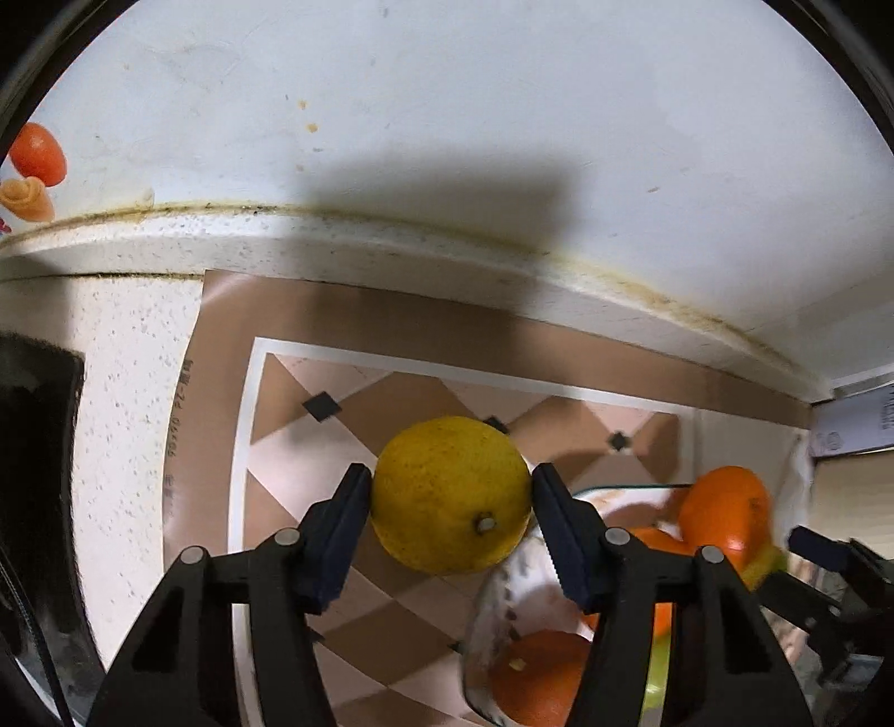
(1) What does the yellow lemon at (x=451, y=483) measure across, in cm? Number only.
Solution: 5.5
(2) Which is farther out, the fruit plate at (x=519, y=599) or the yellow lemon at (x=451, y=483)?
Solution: fruit plate
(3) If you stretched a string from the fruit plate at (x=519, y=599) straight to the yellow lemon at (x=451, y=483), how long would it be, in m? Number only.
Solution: 0.098
